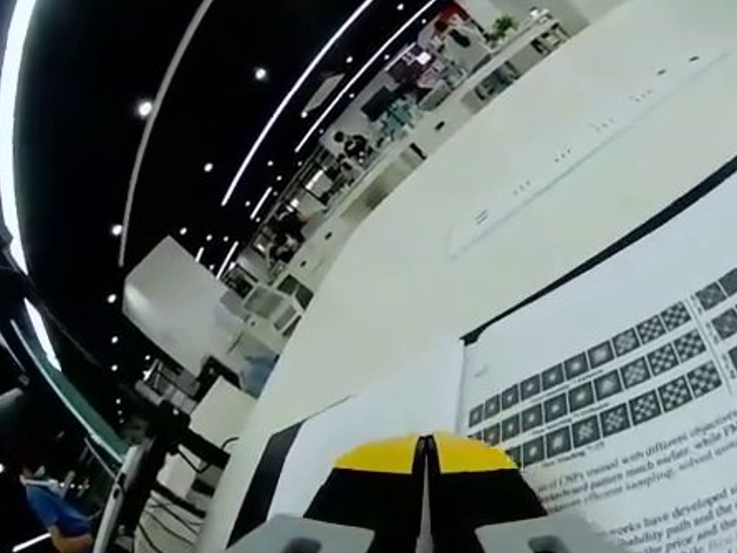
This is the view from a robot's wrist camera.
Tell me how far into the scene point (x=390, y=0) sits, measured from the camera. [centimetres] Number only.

482.0

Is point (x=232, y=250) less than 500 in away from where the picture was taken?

yes

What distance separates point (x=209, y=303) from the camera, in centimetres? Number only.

424.0

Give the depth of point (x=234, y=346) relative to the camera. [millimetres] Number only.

3945

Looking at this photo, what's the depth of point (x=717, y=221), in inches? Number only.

3.2

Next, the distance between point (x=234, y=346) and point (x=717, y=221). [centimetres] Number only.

432.9

